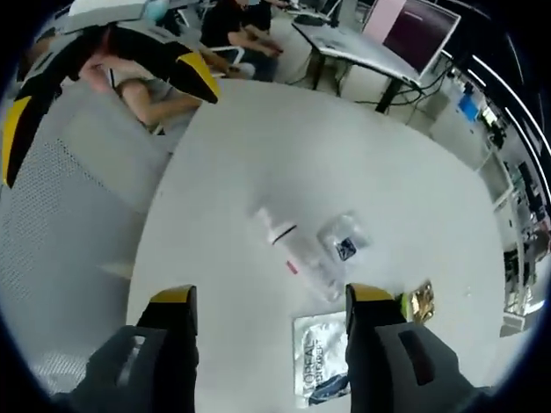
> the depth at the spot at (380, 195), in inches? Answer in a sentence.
In this image, the depth of the spot at (380, 195) is roughly 9.9 in.
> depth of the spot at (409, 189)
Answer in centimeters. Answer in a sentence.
The spot at (409, 189) is at a depth of 27.4 cm.
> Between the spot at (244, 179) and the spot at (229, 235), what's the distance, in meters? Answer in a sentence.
The straight-line distance between the spot at (244, 179) and the spot at (229, 235) is 0.073 m.
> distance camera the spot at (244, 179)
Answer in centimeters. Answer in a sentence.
The spot at (244, 179) lies at roughly 22.6 cm from the camera.
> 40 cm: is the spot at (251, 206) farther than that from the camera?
no
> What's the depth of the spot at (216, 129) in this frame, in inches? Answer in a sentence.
The range from the camera to the spot at (216, 129) is 10.2 in.
